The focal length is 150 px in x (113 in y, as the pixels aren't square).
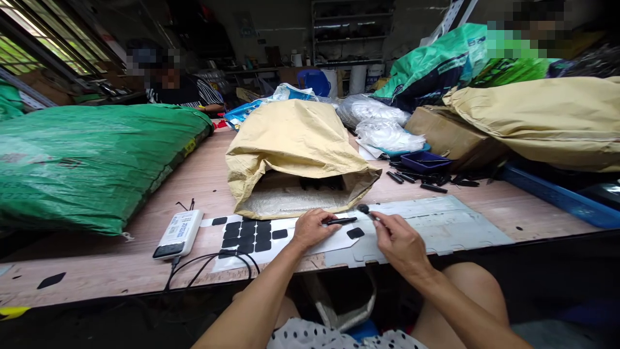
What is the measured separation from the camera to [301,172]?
1.383 ft

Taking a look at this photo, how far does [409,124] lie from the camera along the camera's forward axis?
0.706 m

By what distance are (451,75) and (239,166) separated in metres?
0.910

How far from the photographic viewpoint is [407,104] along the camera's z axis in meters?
0.703

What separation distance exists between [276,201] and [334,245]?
22.7cm

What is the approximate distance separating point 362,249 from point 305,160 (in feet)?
1.045

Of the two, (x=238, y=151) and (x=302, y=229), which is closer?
(x=302, y=229)

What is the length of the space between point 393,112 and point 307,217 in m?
0.741

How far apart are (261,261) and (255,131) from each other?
0.480 metres

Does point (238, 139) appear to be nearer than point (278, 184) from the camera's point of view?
Yes

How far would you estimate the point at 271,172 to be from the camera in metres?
0.573

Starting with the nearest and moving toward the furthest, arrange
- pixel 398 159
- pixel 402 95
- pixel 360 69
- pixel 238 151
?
1. pixel 238 151
2. pixel 398 159
3. pixel 402 95
4. pixel 360 69

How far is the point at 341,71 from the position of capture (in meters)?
3.182

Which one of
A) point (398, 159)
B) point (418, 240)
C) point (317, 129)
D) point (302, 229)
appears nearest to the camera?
point (418, 240)

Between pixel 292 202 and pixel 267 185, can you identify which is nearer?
pixel 292 202

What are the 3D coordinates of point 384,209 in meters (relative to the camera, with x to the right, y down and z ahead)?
(0.209, 0.137, 0.431)

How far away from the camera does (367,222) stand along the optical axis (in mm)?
396

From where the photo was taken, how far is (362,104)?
73.8 centimetres

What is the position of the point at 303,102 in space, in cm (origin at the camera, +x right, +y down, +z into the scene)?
(-3.3, -35.7, 57.6)

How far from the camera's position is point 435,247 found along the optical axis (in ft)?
1.126

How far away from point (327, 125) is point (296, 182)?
27.4 centimetres

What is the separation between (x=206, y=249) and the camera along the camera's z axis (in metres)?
0.375

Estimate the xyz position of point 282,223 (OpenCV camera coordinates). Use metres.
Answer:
(-0.080, 0.181, 0.415)
